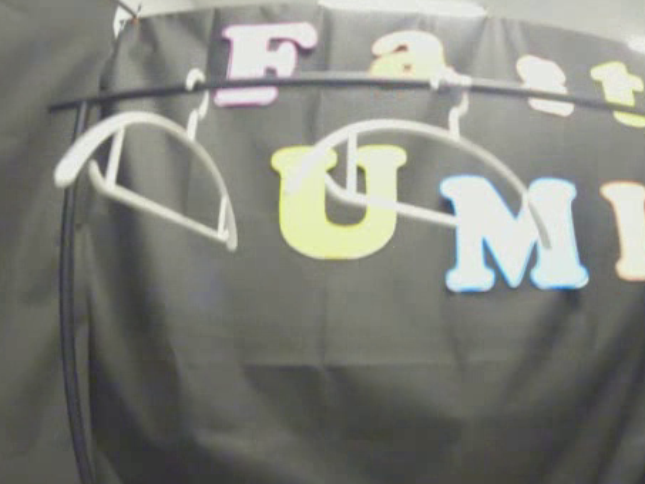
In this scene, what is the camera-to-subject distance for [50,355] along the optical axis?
0.86m

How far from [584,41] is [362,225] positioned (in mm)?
1105

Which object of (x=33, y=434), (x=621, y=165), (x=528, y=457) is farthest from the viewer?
(x=621, y=165)

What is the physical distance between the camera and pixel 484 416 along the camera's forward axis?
3.064 feet

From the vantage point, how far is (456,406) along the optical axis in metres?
0.94

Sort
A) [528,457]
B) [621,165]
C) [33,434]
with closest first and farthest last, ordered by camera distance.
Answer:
[33,434], [528,457], [621,165]

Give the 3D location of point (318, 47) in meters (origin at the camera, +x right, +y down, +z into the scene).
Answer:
(-0.013, -0.653, 1.231)

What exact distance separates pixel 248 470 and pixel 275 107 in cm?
105.0

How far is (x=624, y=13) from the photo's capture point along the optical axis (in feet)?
7.45

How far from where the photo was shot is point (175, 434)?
0.95 metres

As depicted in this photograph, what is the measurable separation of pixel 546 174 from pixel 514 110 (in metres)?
0.23

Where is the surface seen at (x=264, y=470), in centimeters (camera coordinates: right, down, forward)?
(-13.6, 59.2, 91.6)

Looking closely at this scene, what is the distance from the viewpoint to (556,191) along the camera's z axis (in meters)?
1.07

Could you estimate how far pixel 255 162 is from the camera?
1.14 metres

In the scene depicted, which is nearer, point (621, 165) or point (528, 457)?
point (528, 457)

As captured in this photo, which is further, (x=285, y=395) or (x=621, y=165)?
(x=621, y=165)

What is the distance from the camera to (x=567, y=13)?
8.202 ft

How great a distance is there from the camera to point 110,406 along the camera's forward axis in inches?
37.99

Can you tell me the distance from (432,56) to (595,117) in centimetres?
53.2

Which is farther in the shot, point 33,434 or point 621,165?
point 621,165

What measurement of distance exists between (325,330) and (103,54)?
3.722 feet

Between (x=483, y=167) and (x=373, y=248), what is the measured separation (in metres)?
0.39

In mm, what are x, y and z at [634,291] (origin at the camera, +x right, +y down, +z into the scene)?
(832, 126, 1001)
